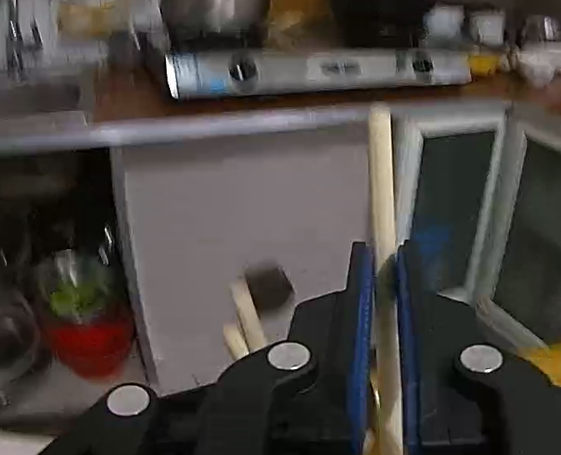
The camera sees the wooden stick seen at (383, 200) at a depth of 5 in.
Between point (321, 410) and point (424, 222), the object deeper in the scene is point (424, 222).
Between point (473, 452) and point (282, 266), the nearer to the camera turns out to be point (473, 452).
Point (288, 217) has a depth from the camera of 44 in.
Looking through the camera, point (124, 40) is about 48 in away.
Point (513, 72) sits 54 in from the camera.
